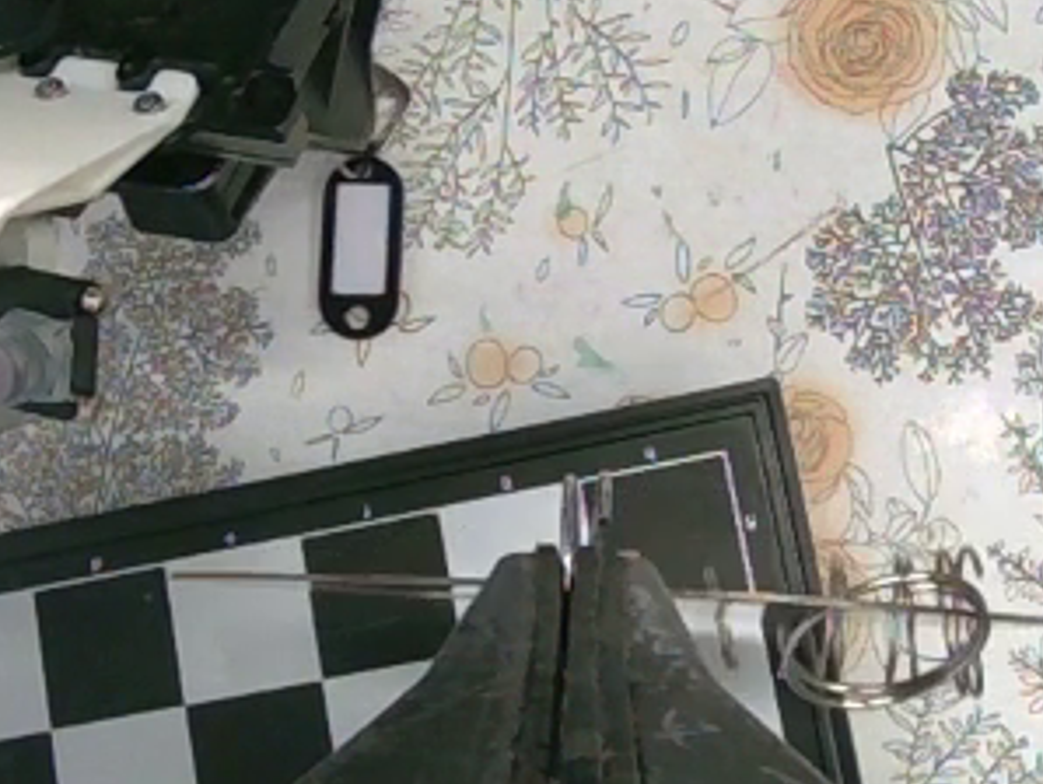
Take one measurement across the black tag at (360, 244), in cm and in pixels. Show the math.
Physical size ≈ 4.8 cm
Opposite edges: (360, 159), (360, 337)
Apparent size = 337 - 159 = 178 px
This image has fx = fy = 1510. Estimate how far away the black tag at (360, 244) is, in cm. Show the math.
Distance from the camera = focal length · physical size / apparent size = 1510 · 4.8 / 178 = 40.7 cm
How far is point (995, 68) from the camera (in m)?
0.386
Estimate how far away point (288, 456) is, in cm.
39.6
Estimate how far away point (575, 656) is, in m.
0.112
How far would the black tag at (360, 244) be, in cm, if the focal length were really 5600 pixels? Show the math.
Distance from the camera = focal length · physical size / apparent size = 5600 · 4.8 / 178 = 151.0 cm
